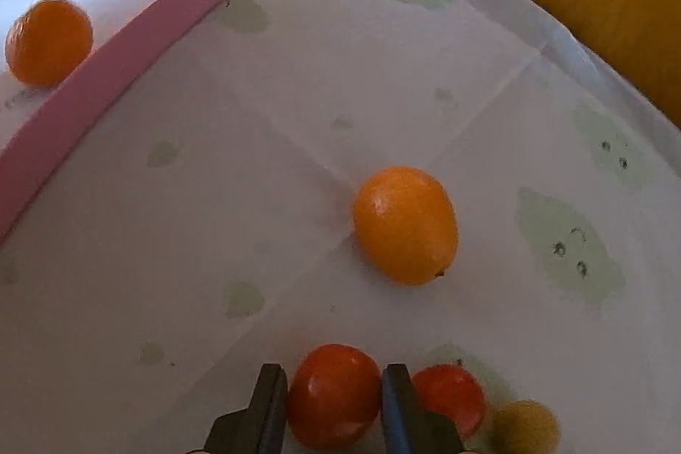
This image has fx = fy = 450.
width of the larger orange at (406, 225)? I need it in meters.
approximately 0.034 meters

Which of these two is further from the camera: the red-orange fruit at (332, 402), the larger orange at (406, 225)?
the larger orange

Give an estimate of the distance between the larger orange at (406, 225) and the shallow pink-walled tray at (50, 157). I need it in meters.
approximately 0.126 meters

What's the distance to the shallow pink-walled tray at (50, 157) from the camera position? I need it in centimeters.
approximately 13.5 centimeters

